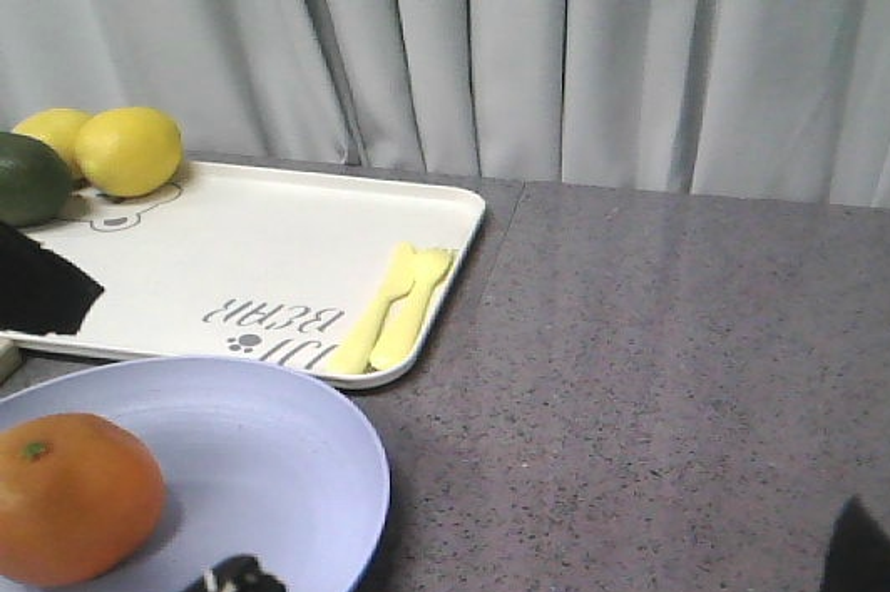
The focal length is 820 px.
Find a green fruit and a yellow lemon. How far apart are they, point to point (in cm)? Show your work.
Green fruit: at (35, 176), depth ~ 58.6 cm
Yellow lemon: at (127, 149), depth ~ 62.6 cm
Offset across the image ~ 5.5 cm
Depth offset = 62.6 - 58.6 = 4.0 cm
Total distance = sqrt(offset across the image**2 + depth offset**2) = sqrt(5.5**2 + 4.0**2) = 6.8 cm
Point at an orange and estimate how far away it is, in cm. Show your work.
Pixel: (84, 492)
Edges: (82, 413), (82, 579)
Size in pixels = 579 - 413 = 166 px
Physical size ~ 7.0 cm
Depth = focal length * physical size / size in pixels = 820 * 7.0 / 166 = 34.6 cm
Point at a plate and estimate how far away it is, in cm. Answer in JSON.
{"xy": [273, 460], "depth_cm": 41.7}
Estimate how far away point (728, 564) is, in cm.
37.6
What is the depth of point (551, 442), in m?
0.44
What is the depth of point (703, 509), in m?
0.40
